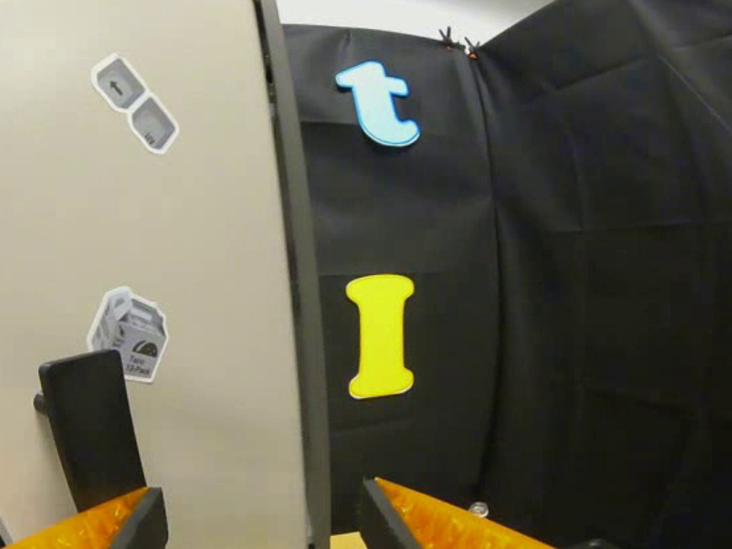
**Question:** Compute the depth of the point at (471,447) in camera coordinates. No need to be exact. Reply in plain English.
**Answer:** The camera sees the point at (471,447) at a depth of 43 inches.

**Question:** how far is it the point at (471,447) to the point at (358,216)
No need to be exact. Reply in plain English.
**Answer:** Measured point to point, the point at (471,447) and the point at (358,216) are 31 inches apart.

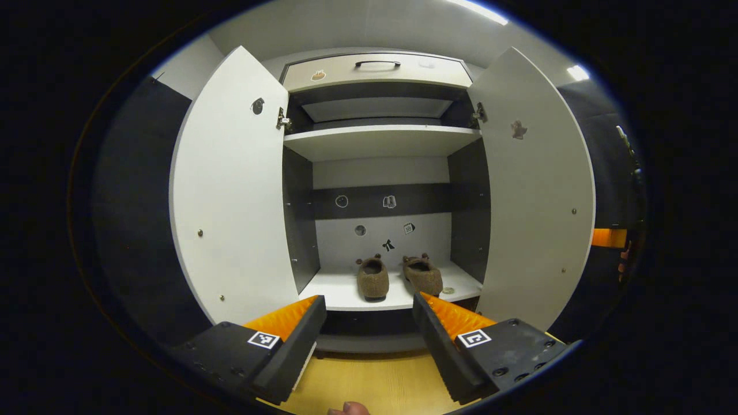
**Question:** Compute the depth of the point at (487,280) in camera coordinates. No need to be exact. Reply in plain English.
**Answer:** The camera sees the point at (487,280) at a depth of 13 inches.

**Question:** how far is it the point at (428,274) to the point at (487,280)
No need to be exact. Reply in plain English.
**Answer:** Measured point to point, the point at (428,274) and the point at (487,280) are 6 inches apart.

